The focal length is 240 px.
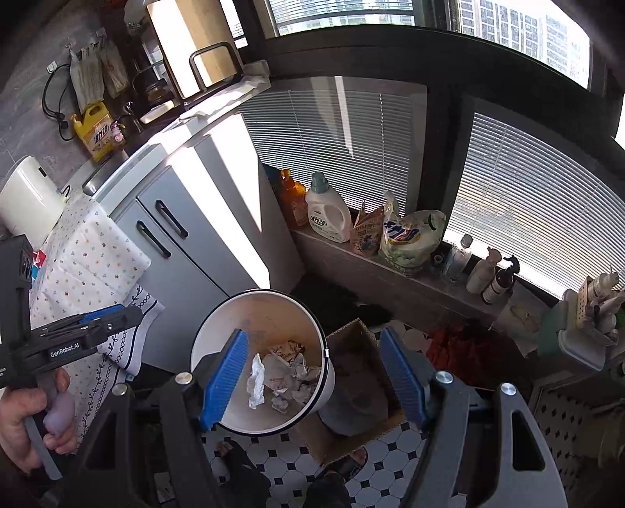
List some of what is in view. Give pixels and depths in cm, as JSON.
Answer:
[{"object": "black-and-white tiled floor", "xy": [274, 465], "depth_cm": 74.9}, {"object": "brown cardboard box", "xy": [354, 340], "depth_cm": 68.8}]

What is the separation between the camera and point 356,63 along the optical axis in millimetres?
371

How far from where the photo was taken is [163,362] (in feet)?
1.900

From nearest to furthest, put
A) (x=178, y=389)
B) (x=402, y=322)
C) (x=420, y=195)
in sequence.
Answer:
(x=178, y=389)
(x=420, y=195)
(x=402, y=322)

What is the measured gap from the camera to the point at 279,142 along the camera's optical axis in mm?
723

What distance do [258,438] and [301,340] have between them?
674mm

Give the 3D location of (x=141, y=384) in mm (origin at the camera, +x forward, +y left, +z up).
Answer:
(520, 509, -349)

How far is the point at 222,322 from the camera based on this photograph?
41.7 cm

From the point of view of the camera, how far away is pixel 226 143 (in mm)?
505

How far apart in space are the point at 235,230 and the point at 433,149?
22.23 inches

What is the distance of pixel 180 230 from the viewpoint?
491 millimetres

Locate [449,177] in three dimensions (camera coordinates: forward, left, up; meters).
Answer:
(0.487, -0.335, 0.219)

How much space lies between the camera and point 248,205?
2.170 ft

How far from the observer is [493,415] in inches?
2.10

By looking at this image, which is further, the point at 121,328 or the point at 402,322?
the point at 402,322

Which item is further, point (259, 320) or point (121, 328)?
point (259, 320)

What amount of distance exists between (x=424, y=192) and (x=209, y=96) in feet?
2.039

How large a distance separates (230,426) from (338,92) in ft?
2.336
